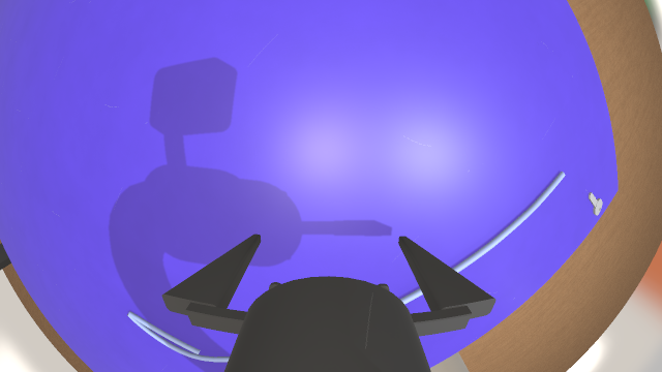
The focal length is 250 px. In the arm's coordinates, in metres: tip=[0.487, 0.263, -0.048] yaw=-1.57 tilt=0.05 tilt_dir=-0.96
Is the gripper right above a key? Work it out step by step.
Key: at (596, 204)
Spot straight below the gripper: (329, 233)
Error right in the picture ≈ 0.313 m
Error up in the picture ≈ 0.014 m
Picture right, in the arm's axes = (cos(yaw), sin(yaw)) = (cos(-1.57), sin(-1.57)) = (0.001, -1.000)
Picture up, in the arm's axes = (-sin(yaw), cos(yaw)) = (1.000, 0.001)
Move = error right × picture right + error up × picture up = 0.313 × (0.001, -1.000) + 0.014 × (1.000, 0.001) = (0.014, -0.313) m
Goal = tip + move = (0.487, 0.263) + (0.014, -0.313) = (0.501, -0.050) m
Length of the move = √(0.014² + (-0.313)²) = 0.313 m
Lined up (within 0.02 m)? 0.313 ≥ 0.02, so no
